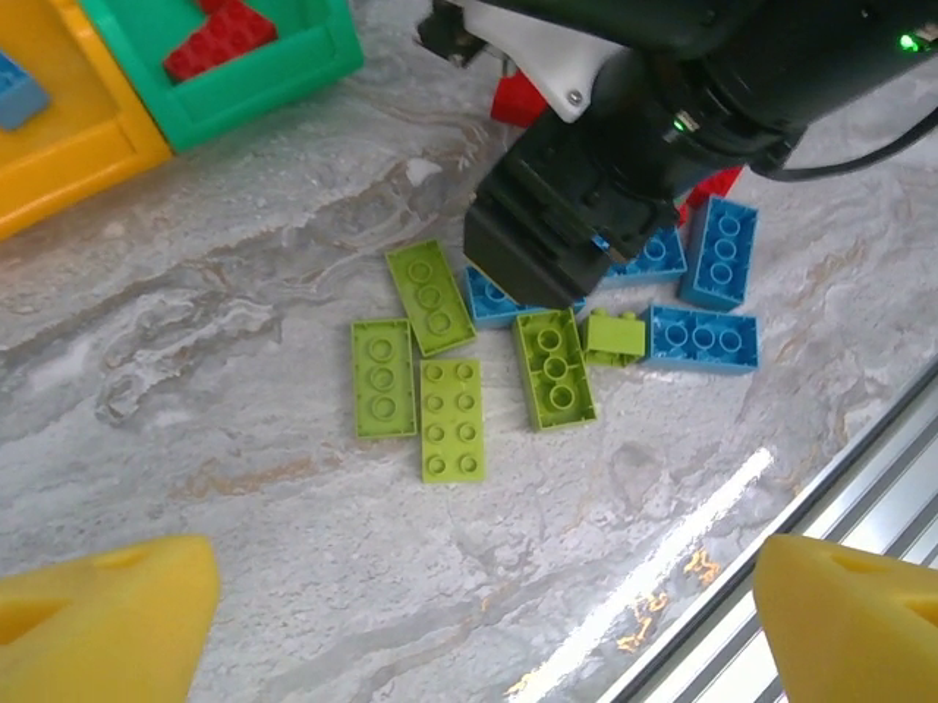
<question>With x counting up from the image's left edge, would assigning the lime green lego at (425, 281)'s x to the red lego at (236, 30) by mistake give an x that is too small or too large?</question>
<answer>Too large.</answer>
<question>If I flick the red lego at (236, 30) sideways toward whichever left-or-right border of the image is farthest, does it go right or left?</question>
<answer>Right.</answer>
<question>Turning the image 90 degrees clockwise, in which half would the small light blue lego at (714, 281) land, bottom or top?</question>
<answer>Bottom.</answer>
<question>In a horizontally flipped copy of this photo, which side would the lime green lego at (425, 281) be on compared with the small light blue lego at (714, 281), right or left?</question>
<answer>Right.</answer>
